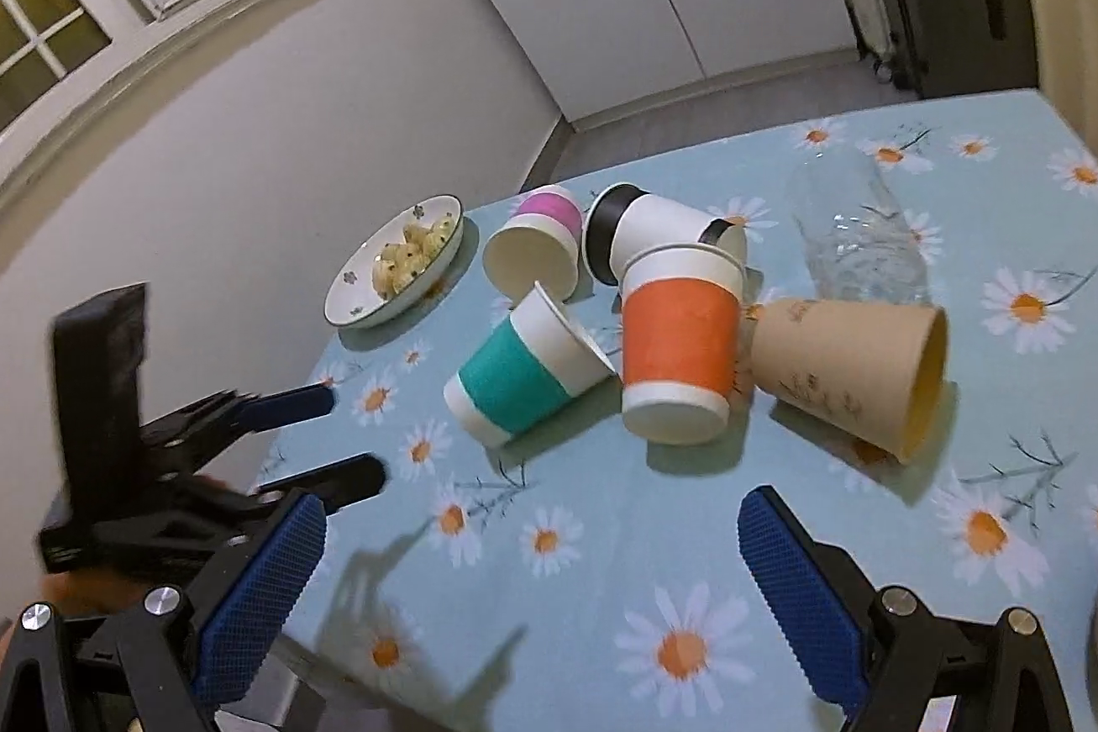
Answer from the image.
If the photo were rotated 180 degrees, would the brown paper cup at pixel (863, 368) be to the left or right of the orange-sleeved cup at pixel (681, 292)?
Left.
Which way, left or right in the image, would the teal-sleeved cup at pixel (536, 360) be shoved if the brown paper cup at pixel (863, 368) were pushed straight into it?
Left.
